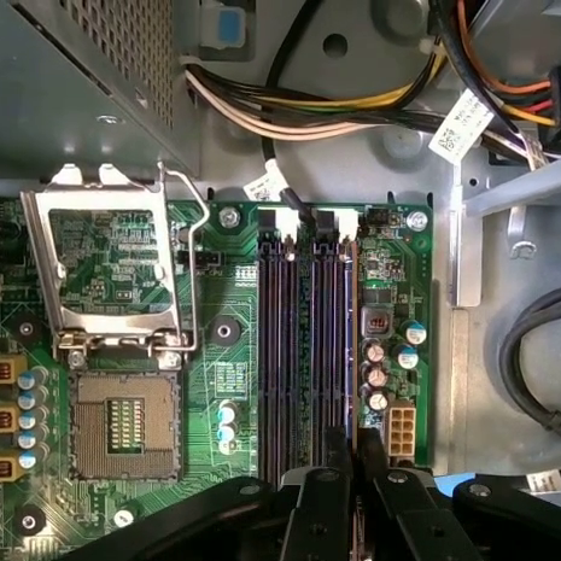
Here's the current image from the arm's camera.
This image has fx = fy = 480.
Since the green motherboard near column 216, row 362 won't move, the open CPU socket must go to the right in the image to meet it.
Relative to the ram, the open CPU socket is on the left in the image.
